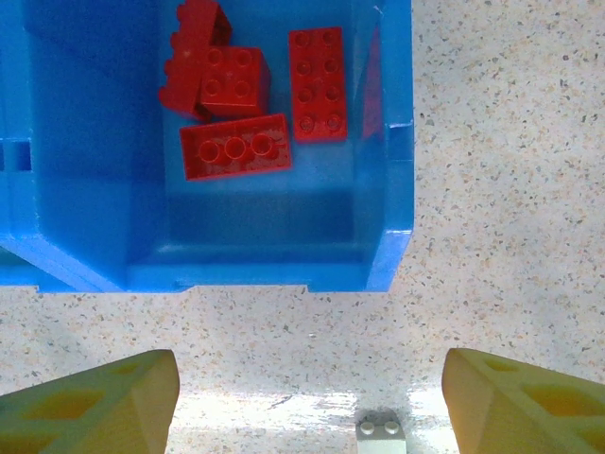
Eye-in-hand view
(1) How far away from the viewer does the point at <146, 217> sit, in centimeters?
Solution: Maybe 22 cm.
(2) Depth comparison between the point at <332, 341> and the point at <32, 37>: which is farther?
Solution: My answer is the point at <332, 341>.
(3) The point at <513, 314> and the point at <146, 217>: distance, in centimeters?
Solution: It comes to 24 cm.
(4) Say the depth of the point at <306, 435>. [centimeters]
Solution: Somewhere near 26 cm.
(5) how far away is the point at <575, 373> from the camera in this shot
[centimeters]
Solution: It's roughly 24 cm from the lens.
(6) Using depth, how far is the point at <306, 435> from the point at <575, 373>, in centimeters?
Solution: Roughly 18 cm.
